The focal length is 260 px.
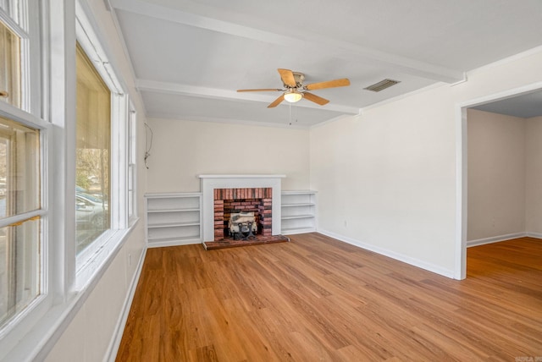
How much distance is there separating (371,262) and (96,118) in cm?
384

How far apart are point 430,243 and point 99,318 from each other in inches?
150

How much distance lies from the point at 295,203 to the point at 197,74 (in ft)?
12.5

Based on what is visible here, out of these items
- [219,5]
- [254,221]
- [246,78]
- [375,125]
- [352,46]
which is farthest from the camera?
[254,221]

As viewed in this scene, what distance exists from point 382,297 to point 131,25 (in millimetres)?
3512

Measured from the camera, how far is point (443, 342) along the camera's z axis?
6.64 ft

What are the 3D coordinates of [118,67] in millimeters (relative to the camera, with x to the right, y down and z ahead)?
(-1230, -916, 2096)

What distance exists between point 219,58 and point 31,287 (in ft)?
8.12

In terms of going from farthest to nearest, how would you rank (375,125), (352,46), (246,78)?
1. (375,125)
2. (246,78)
3. (352,46)

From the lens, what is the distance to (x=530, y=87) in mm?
2611

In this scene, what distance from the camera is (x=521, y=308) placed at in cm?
253

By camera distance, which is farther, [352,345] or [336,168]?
[336,168]

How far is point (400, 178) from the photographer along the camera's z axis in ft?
13.2

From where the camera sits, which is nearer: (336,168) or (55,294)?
(55,294)

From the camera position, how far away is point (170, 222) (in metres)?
5.11

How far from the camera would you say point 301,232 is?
5.99m

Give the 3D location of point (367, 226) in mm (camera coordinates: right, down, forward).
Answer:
(1726, 806, 4637)

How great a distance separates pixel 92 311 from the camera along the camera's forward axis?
4.71 feet

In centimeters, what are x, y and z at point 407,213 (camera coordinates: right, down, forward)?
(205, 49, 391)

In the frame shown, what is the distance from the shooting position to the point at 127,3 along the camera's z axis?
1.76 m

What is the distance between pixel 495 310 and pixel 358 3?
9.86 ft

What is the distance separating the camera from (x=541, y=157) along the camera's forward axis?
5312mm

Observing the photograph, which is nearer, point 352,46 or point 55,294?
point 55,294
